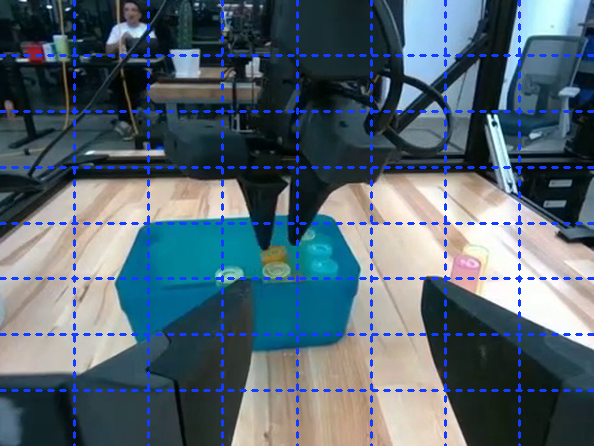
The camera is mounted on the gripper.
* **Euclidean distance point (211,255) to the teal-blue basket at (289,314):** 13.6 centimeters.
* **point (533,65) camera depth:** 293.7 centimeters.
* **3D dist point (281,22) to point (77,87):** 424.7 centimeters.
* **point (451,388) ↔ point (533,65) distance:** 348.8 centimeters.
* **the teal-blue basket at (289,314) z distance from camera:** 32.2 centimeters.
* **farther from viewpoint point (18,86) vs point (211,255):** Point (18,86).
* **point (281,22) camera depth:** 20.5 centimeters.
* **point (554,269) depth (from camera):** 46.3 centimeters.
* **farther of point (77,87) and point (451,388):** Point (77,87).
